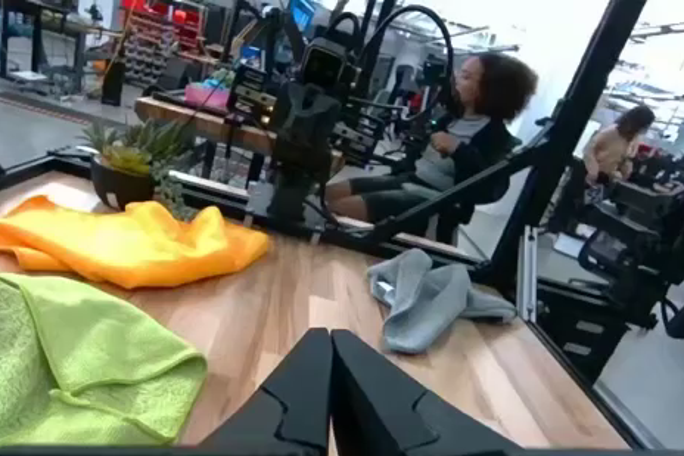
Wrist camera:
The tool-frame vertical offset from the gripper line to the lime green towel seen at x=19, y=360 comes out to one hundred seven millimetres down.
The horizontal offset in the image from the tool tip to the orange towel seen at x=134, y=248 is one hundred seventy-eight millimetres to the left.
The sideways correction needed to align the end effector with the lime green towel seen at x=19, y=360 is one hundred ninety-one millimetres to the left.
